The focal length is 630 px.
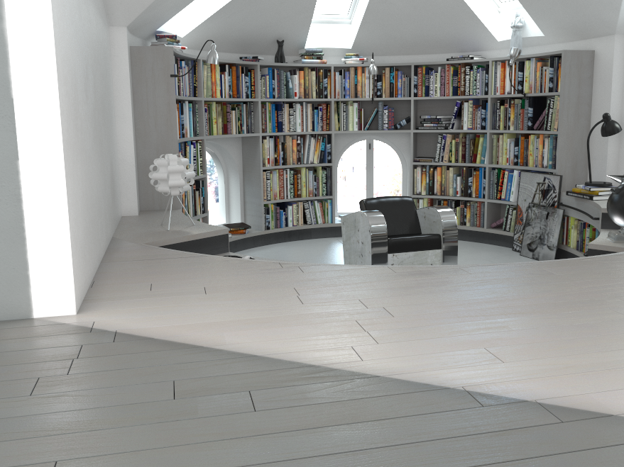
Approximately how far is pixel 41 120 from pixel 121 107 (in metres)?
2.62

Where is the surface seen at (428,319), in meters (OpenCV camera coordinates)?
(0.45, 0.33, 2.44)

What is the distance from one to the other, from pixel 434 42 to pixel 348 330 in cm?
571

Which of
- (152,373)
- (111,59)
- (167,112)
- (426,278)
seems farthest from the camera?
(167,112)

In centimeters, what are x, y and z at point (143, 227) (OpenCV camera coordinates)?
(-121, -4, 453)

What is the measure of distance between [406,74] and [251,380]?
628cm

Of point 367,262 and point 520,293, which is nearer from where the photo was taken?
point 520,293

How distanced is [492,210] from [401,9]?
246 cm

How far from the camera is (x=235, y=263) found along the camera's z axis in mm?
3393

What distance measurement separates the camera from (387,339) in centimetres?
223

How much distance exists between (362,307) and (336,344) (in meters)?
0.44

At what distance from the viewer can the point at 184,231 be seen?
437 centimetres

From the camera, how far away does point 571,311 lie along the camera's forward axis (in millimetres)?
2506

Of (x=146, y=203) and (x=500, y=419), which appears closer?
(x=500, y=419)

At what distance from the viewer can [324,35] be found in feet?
24.2

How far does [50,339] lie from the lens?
90.2 inches

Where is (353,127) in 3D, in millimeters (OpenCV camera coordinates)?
(501, -1273, 7489)

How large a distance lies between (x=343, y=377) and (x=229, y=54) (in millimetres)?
5700

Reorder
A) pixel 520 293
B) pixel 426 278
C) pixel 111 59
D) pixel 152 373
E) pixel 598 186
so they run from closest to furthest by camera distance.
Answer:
pixel 152 373 → pixel 520 293 → pixel 426 278 → pixel 111 59 → pixel 598 186

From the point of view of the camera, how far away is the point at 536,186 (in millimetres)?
6420

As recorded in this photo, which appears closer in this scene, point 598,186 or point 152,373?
point 152,373

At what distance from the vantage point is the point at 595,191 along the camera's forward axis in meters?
5.59

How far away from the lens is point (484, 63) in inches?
281
